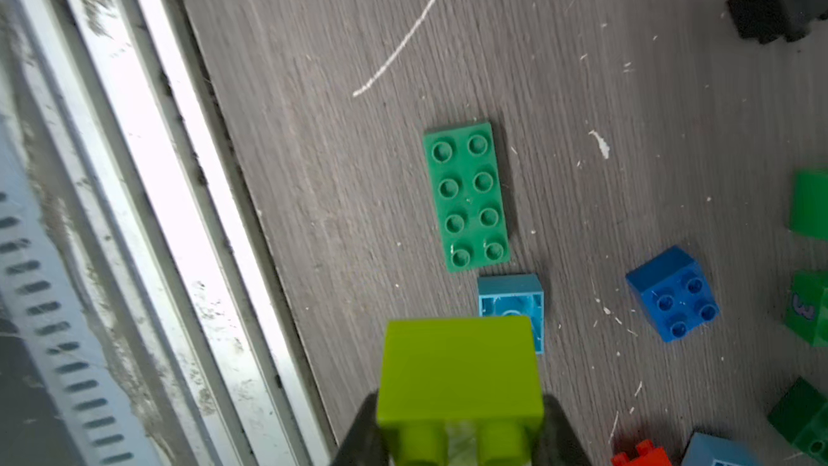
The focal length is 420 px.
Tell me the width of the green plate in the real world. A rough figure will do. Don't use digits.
three centimetres
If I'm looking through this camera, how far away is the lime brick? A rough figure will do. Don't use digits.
eight centimetres
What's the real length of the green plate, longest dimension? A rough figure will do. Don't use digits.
six centimetres
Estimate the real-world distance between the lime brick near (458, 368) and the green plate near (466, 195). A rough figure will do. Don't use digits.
twelve centimetres
